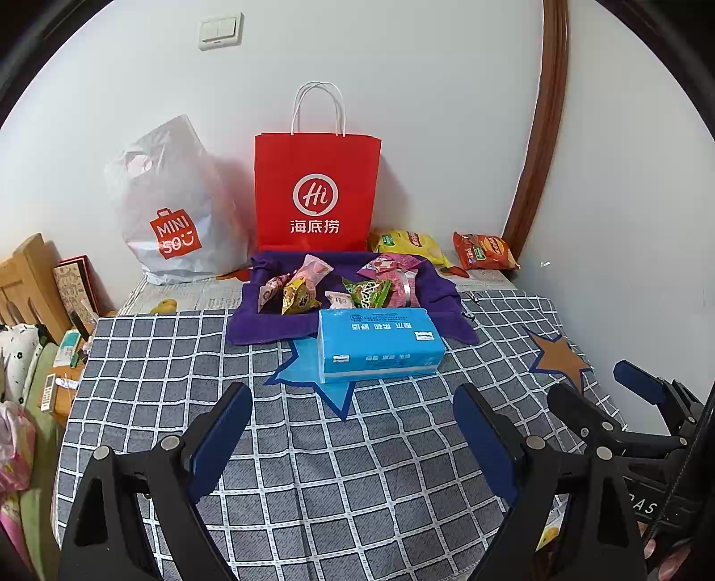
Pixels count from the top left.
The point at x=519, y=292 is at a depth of 57.0 centimeters.
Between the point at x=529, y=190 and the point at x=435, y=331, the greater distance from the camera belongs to the point at x=529, y=190.
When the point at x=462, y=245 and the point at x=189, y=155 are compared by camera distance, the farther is the point at x=462, y=245.
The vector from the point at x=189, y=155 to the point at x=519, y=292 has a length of 73.2 centimeters.
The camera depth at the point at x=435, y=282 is 50.8 centimeters.
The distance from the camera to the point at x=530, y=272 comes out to 67.7 centimeters.
